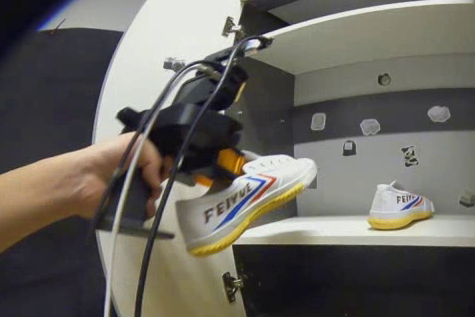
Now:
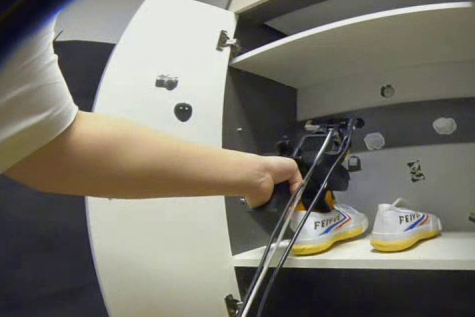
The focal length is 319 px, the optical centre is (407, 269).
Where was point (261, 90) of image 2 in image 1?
[261, 75]
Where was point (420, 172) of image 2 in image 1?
[414, 157]
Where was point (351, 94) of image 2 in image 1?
[349, 81]
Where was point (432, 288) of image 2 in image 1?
[423, 269]
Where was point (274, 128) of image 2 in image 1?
[272, 112]
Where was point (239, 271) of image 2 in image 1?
[237, 249]
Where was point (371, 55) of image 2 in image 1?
[371, 44]
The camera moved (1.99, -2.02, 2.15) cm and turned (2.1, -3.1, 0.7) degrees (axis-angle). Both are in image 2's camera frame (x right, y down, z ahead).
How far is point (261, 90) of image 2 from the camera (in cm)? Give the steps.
Match in image 1: (261, 75)
Lens distortion: too large to triangulate
Depth by eye ~ 53.9 cm
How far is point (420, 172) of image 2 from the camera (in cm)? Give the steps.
Match in image 1: (414, 157)
Lens distortion: too large to triangulate
Depth by eye ~ 65.0 cm
